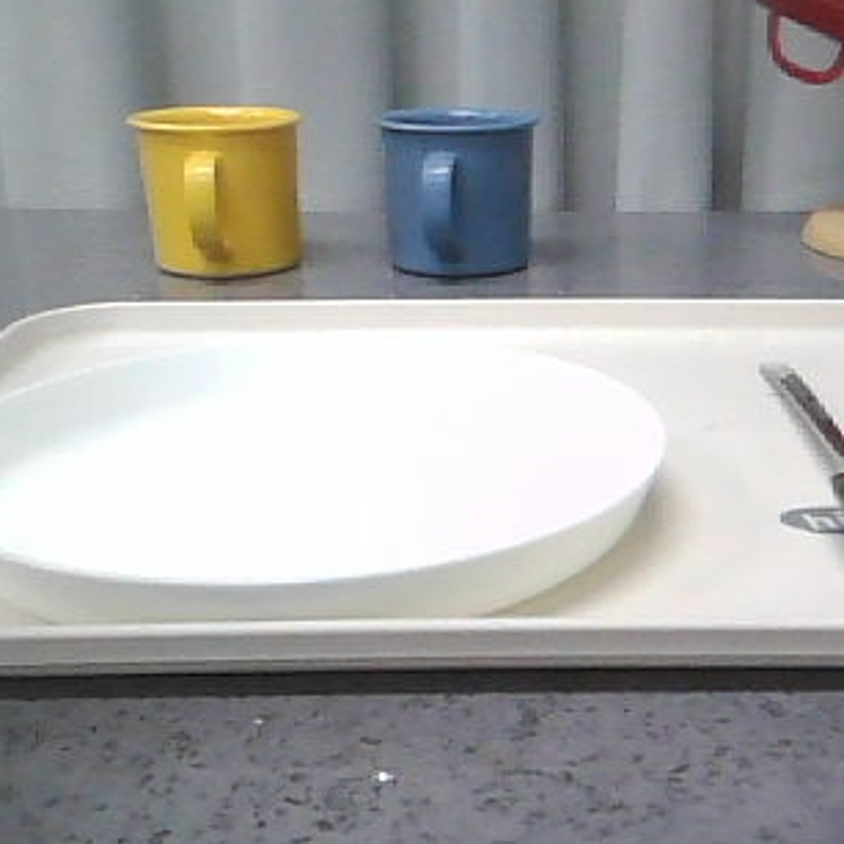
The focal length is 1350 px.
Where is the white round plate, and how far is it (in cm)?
(42, 487), 36.4 cm
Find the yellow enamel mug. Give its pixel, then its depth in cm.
(221, 177), 58.9 cm
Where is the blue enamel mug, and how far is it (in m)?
(457, 174), 0.593 m
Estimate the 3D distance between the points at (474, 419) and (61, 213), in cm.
46.9
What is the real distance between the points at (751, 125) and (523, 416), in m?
0.450
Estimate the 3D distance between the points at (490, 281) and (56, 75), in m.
0.311
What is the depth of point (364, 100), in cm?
76.4
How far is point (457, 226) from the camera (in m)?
0.600
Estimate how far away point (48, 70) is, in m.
0.744
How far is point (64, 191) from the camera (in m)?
0.772
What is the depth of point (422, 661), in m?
0.268
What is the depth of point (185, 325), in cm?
50.3
